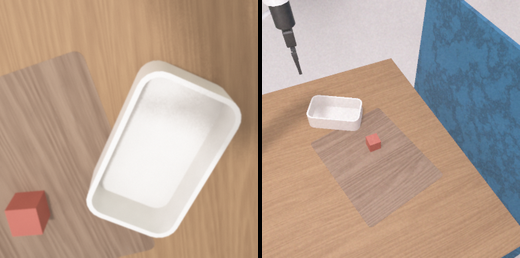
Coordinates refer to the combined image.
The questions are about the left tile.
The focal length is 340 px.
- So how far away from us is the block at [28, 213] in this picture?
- 49.0 centimeters
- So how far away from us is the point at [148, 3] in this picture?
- 41.9 centimeters
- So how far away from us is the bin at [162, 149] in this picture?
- 49.2 centimeters
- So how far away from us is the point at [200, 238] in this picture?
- 55.8 centimeters
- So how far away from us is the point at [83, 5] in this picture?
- 42.2 centimeters
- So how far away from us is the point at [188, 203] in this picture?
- 45.4 centimeters
